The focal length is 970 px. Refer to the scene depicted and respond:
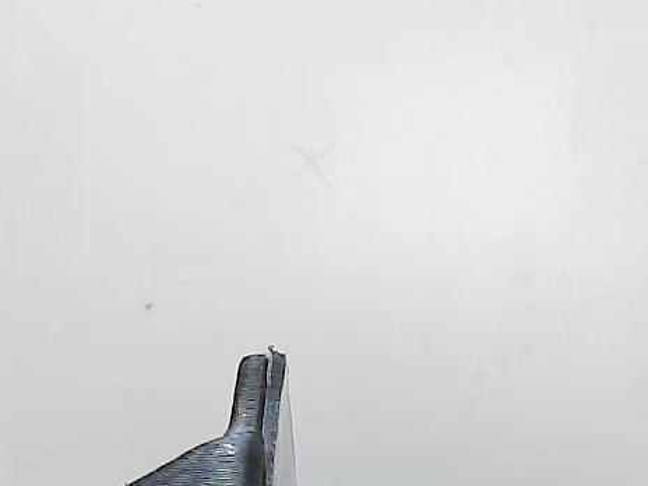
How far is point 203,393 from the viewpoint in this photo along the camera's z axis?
7.57 inches

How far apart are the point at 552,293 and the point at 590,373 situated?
0.019 m

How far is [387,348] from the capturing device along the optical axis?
196 mm

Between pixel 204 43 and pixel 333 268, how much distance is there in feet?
0.207

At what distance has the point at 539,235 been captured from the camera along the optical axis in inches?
8.07

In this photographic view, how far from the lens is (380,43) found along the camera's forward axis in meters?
0.221

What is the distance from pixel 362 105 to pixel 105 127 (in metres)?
0.059

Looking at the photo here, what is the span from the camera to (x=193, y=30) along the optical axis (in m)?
0.222

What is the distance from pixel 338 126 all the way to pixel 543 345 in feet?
0.216

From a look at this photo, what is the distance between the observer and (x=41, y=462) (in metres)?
0.186

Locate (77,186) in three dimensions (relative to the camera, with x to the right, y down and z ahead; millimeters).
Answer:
(-55, -12, 208)

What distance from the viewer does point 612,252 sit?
204 millimetres

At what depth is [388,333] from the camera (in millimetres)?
197

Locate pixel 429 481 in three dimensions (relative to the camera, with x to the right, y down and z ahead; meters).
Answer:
(0.021, 0.048, 0.186)

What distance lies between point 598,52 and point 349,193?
7.1 centimetres

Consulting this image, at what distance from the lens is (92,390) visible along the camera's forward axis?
0.192 metres

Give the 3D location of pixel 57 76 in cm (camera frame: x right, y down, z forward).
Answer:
(-6.4, -3.9, 21.8)

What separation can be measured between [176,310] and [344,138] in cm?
5.3
